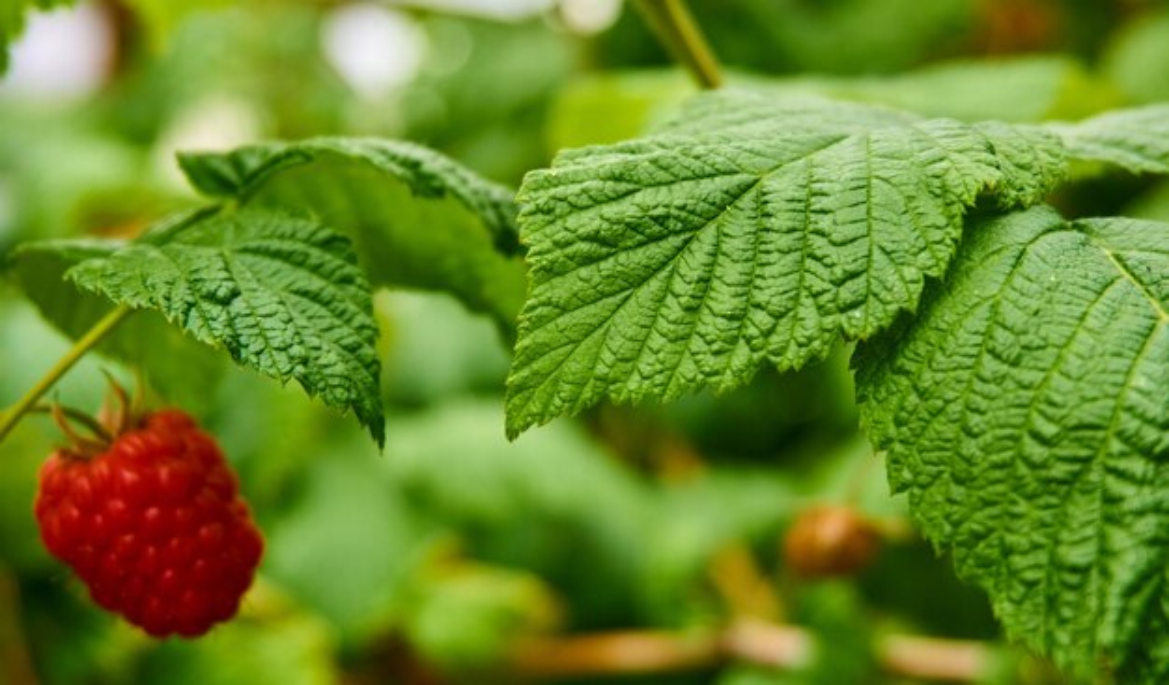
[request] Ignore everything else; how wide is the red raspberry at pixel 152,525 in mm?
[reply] 21 millimeters
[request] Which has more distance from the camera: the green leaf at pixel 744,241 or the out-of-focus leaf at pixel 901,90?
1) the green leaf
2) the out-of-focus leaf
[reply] 2
